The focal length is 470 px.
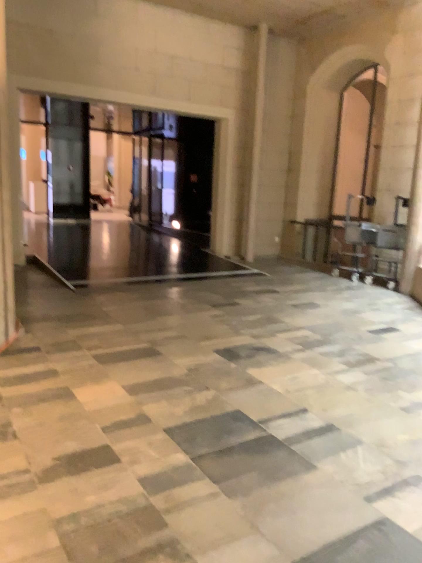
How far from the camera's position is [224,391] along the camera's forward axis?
352 centimetres

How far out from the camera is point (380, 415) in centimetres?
324

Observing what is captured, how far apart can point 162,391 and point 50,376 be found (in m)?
0.92

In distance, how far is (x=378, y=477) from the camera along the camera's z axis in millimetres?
2531

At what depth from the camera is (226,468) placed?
8.34 feet

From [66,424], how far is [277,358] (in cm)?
202

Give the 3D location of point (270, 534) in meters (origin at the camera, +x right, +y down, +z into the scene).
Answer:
(0.26, 1.13, 2.07)

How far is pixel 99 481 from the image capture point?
94.0 inches

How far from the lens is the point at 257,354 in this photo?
4.34 metres

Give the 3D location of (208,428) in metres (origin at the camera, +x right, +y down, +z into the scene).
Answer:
(-0.02, 0.94, 2.95)

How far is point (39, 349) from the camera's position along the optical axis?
4.18 meters

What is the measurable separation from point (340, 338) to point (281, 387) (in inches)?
59.6

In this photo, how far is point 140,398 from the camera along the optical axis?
131 inches

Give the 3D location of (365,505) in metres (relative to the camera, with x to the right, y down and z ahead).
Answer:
(0.75, 1.11, 2.30)

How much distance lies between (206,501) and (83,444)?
0.86m

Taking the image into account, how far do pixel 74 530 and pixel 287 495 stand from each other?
1031 mm

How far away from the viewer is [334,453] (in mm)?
2748
